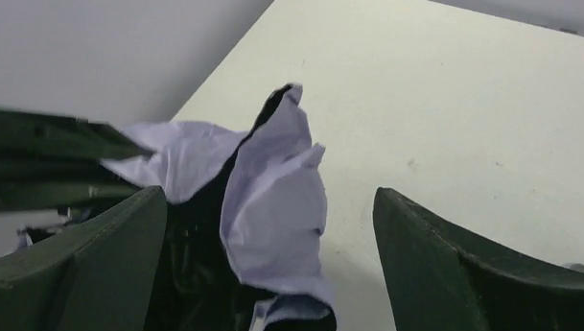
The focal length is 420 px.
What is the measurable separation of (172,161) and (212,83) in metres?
0.588

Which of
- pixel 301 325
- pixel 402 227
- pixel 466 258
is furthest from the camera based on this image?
pixel 301 325

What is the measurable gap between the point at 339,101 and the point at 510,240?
1.046 ft

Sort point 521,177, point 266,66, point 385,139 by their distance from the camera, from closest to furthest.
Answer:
point 521,177 → point 385,139 → point 266,66

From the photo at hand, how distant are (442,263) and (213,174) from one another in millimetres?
204

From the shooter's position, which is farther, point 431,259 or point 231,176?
point 231,176

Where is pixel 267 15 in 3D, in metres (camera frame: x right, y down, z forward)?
(-0.053, -0.316, 0.864)

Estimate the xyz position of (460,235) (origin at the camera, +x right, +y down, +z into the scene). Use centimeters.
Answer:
(4.0, 1.6, 10.0)

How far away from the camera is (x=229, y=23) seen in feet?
2.868

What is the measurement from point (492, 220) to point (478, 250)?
440mm

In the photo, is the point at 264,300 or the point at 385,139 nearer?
the point at 264,300

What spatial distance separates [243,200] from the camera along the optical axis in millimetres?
247

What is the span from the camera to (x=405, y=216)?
0.117 m

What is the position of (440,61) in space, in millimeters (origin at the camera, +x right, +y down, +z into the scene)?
(220, -154, 616)

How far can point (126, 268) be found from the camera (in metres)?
0.109

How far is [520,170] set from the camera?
49.5 centimetres

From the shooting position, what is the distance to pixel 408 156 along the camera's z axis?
570mm

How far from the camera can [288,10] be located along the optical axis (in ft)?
2.761

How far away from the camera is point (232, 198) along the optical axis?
24.6 cm

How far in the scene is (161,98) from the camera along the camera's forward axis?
2.795 feet

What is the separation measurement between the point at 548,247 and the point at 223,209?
0.375 metres

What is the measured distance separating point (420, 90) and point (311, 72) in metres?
0.203

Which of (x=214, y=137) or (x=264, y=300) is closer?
(x=264, y=300)
